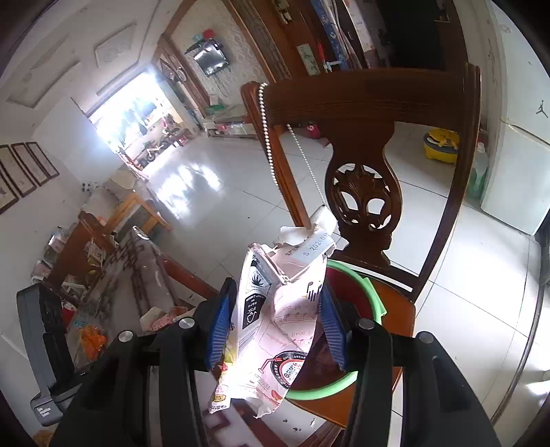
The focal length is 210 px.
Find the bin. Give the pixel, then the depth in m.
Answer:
[376,299], 0.300 m

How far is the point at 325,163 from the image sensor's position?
1673 millimetres

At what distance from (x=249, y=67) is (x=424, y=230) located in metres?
2.54

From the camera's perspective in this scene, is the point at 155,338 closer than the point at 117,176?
Yes

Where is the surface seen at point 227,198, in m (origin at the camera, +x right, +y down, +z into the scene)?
(-0.453, -0.315, 1.955)

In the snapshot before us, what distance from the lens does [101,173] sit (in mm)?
2603

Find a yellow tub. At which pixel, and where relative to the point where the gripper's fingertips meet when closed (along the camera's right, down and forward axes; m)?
(441, 141), offset (1.185, -0.684, 0.927)

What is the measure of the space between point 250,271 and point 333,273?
0.974 feet

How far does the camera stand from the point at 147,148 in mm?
4303

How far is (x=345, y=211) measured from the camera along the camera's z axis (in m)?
0.44

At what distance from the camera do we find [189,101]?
3.71 metres

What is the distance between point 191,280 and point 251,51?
2.43 metres

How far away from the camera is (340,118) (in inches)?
11.72

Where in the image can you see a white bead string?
(266, 137)

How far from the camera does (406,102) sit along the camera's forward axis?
20.9 centimetres

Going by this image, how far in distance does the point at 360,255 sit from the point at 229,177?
196.7 centimetres

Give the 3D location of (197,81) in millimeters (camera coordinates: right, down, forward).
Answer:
(-1409, -2715, 2910)

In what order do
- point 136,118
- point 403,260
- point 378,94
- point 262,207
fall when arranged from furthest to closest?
point 136,118
point 262,207
point 403,260
point 378,94

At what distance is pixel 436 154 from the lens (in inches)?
44.85

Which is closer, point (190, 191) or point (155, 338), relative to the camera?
point (155, 338)

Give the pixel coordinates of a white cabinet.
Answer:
(516, 179)
